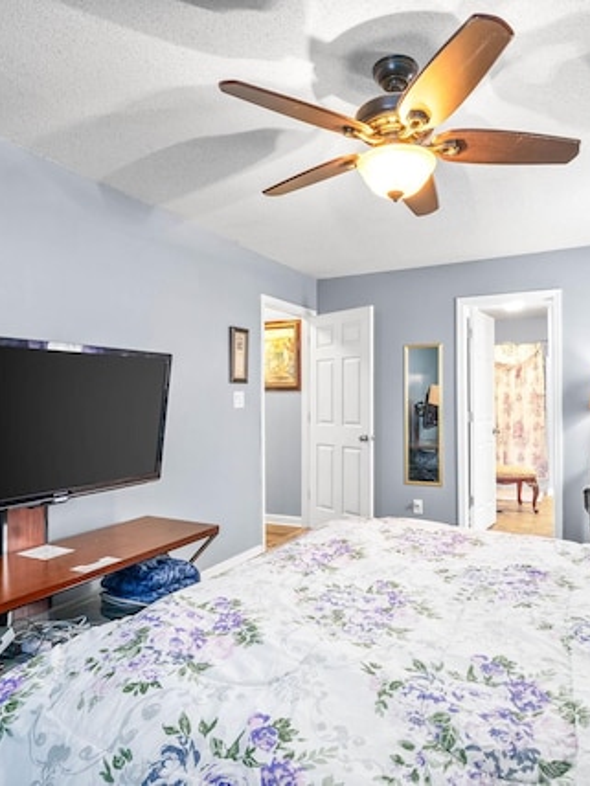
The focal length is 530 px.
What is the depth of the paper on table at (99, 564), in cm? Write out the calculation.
Edge pixels: (74, 571), (118, 557)
Actual size ≈ 19.1 cm
Size in pixels = sqrt((118 - 74)^2 + (571 - 557)^2) = 46 px
Depth = focal length * actual size / size in pixels = 530 * 19.1 / 46 = 220.1 cm
